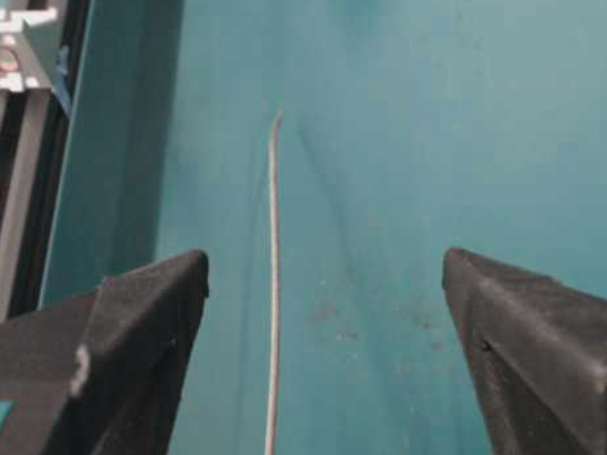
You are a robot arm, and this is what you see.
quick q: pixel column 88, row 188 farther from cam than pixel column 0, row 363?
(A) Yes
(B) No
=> A
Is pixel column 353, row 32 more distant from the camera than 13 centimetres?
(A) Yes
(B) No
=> A
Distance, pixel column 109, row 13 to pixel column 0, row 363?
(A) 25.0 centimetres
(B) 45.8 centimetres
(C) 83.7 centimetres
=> A
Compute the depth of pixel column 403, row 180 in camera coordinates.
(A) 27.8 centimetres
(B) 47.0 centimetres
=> A
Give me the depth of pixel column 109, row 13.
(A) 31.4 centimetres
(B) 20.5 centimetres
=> A
